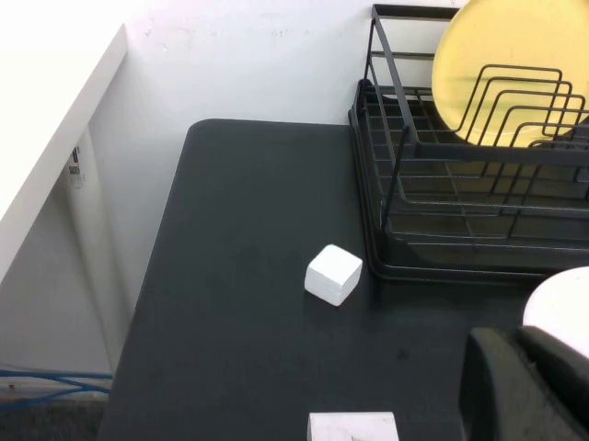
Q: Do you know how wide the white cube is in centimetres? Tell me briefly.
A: Roughly 4.5 cm.
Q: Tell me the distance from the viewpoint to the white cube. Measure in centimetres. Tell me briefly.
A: The depth is 45.5 cm.
